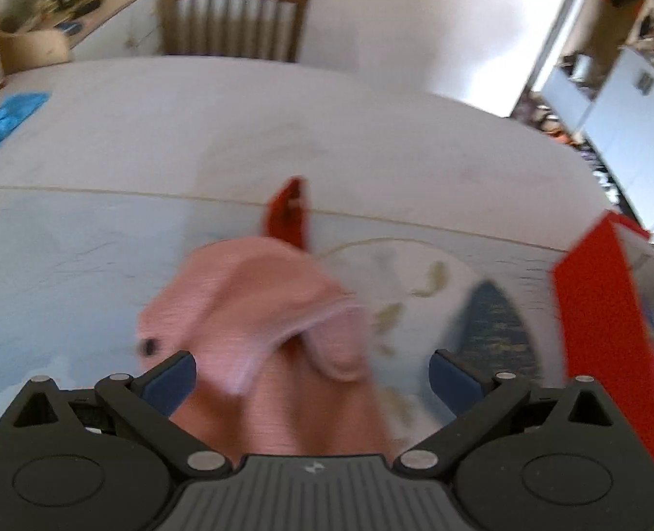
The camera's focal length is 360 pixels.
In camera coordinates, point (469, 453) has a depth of 6 cm.
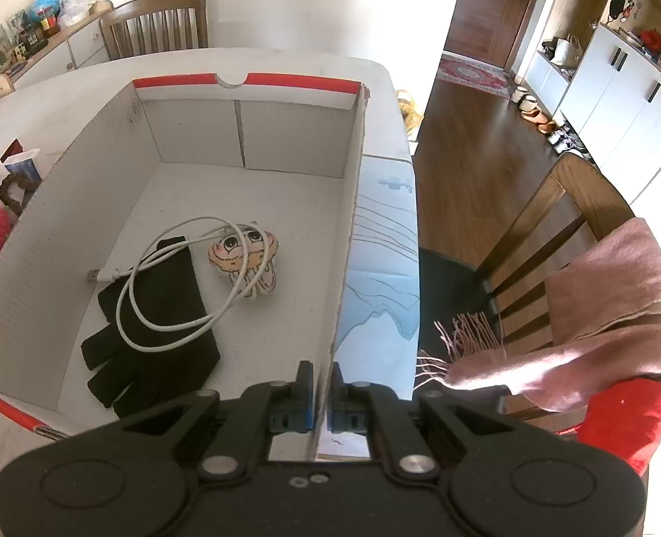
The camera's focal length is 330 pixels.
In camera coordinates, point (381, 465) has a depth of 6 cm.
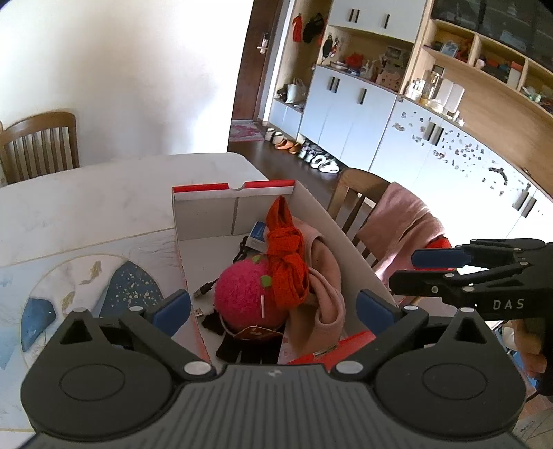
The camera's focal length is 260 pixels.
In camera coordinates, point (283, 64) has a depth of 264 cm.
